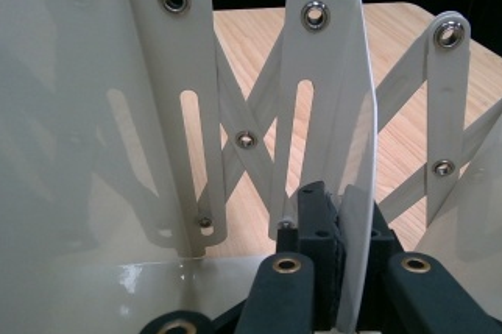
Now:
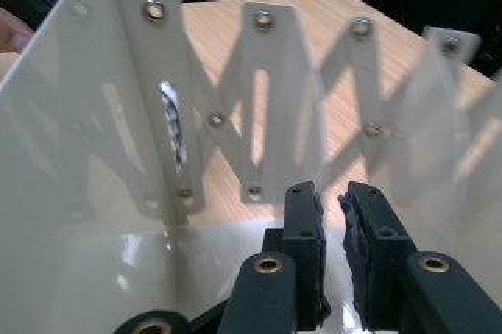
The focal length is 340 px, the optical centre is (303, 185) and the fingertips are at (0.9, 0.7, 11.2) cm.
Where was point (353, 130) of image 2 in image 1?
[417, 167]
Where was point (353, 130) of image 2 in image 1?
[417, 167]
